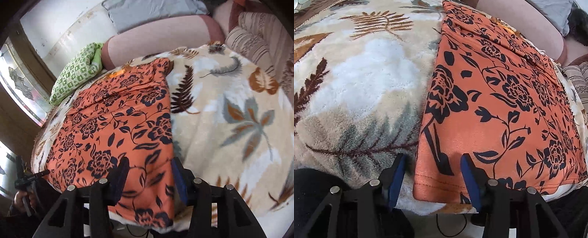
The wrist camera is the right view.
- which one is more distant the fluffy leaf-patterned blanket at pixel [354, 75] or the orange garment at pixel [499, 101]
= orange garment
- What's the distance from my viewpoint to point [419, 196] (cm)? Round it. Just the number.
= 10
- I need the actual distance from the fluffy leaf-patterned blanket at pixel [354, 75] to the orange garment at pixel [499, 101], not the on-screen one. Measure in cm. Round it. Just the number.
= 19
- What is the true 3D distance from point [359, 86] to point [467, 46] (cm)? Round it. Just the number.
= 19
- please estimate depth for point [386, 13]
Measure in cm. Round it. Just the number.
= 22
